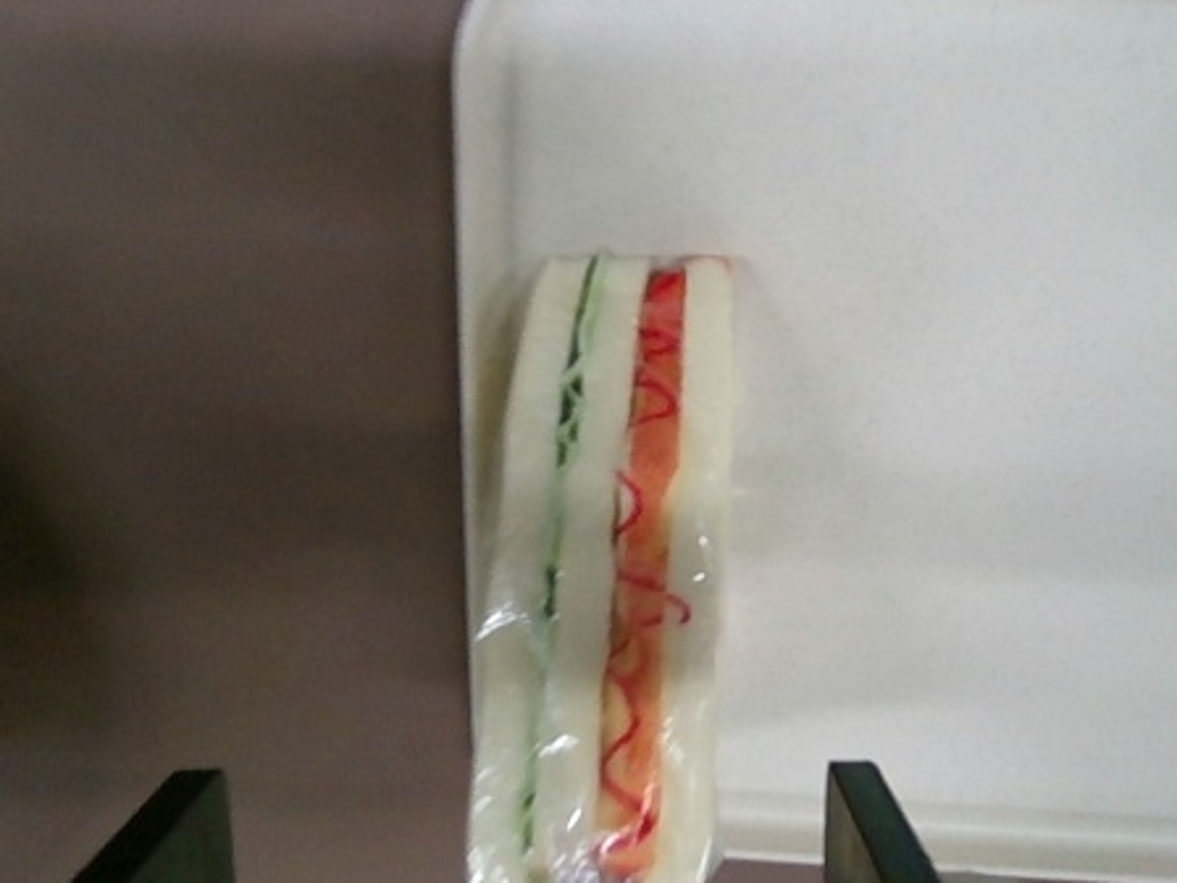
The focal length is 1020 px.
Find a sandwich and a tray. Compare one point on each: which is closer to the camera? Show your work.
Sandwich: pixel (608, 618), depth ≈ 20.6 cm
Tray: pixel (1073, 329), depth ≈ 25.6 cm
Compare the depths: 20.6 < 25.6
Answer: sandwich
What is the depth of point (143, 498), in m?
0.291
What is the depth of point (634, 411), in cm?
21.9
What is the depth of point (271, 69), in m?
0.238
